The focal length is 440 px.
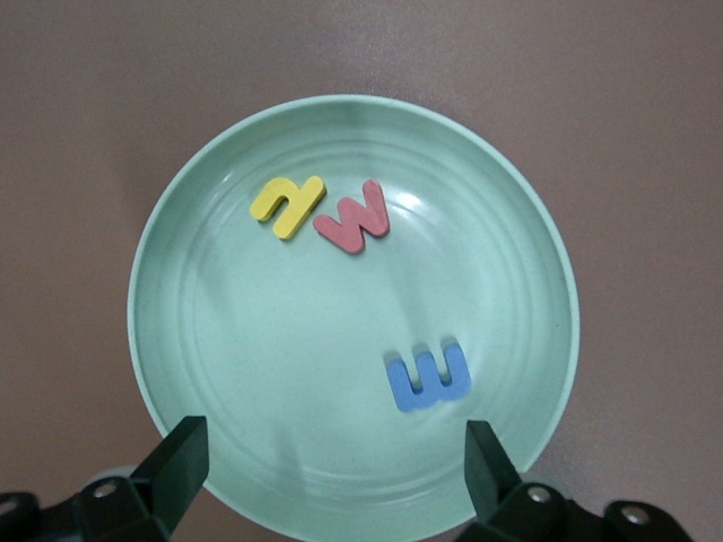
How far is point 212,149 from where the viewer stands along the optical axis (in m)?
0.191

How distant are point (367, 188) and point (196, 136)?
93 mm

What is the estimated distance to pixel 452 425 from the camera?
207 millimetres

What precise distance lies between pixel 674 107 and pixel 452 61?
0.099m

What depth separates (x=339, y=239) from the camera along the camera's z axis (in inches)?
8.11

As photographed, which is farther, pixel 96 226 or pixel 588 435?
pixel 96 226

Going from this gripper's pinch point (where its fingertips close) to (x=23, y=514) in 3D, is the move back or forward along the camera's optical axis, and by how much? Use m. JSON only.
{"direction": "back", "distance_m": 0.070}

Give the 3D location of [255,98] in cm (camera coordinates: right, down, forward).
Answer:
(-5.4, -8.7, 21.4)

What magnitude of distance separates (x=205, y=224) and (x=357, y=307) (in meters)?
0.084

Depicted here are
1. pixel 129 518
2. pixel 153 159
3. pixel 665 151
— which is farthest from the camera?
pixel 153 159

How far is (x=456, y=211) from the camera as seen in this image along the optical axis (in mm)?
199

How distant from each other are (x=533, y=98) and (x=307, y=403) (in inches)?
7.05

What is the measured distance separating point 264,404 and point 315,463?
38 millimetres

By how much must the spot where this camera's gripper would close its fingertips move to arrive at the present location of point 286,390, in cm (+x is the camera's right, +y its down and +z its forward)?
(-2.9, -0.5, 5.4)

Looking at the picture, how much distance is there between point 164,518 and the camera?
11.7 centimetres

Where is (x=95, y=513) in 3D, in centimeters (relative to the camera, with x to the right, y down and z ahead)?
(-5.9, 5.2, 9.5)

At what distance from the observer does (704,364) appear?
19.7 centimetres

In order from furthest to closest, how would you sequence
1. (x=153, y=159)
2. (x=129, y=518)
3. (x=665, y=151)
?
(x=153, y=159)
(x=665, y=151)
(x=129, y=518)

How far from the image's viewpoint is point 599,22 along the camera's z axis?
0.626 feet

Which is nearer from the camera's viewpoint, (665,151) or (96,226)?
(665,151)

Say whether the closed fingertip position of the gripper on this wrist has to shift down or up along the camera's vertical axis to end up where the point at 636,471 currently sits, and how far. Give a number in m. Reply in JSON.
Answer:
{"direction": "down", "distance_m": 0.030}

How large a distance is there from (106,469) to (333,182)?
203 millimetres

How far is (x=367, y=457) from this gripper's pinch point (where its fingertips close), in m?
0.057

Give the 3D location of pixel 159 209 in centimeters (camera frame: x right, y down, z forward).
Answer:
(-9.2, -3.0, 19.5)

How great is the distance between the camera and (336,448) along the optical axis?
0.708ft

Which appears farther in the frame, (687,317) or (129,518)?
(687,317)

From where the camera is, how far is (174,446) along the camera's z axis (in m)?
0.127
